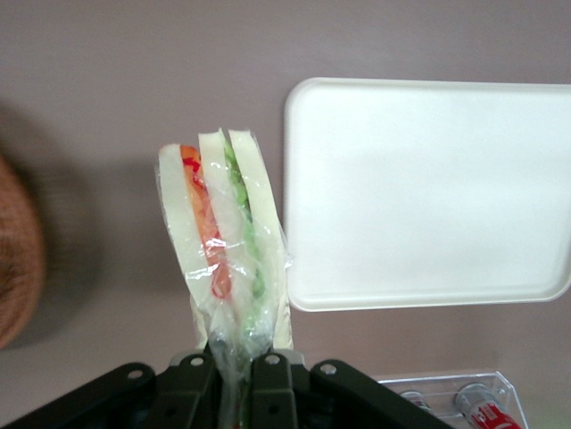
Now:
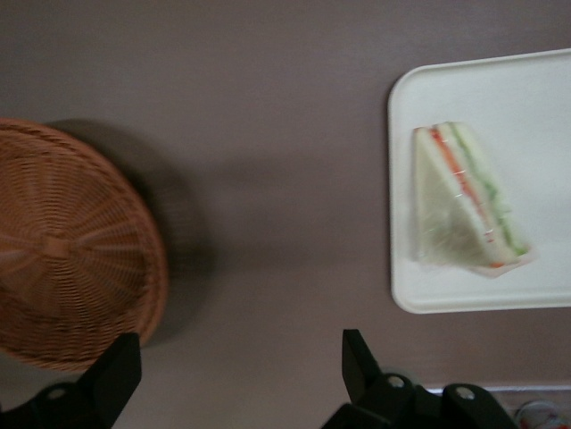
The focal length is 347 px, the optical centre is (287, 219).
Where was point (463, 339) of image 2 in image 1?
[349, 336]
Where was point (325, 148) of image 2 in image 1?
hidden
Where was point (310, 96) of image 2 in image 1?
[212, 93]
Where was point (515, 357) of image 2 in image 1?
[392, 352]
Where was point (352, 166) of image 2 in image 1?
hidden
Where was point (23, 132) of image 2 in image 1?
out of view
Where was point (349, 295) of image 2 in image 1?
hidden
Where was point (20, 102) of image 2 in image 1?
out of view
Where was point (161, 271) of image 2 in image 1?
[35, 260]
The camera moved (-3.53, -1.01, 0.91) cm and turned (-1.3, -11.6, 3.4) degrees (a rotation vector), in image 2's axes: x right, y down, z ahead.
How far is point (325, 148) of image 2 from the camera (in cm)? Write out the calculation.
In image 1: hidden, so can't triangulate
Depth ≈ 36.2 cm
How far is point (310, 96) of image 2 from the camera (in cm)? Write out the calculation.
In image 1: (212, 93)
Lens distortion: small
Without the rotation = (212, 93) rotated by (1.3, 11.6, -3.4) degrees = (276, 90)
Disparity in x = 276 − 310 = -34 px
Pixels from centre = 276 − 287 = -11 px
Depth = (focal length × move right − pixels from centre × move ahead) ÷ disparity = (347 × (-3.53) − (-11) × 0.91) ÷ (-34) = (-1224.91 − (-10.01)) ÷ (-34) = -1214.9 ÷ (-34) = 35.7 cm
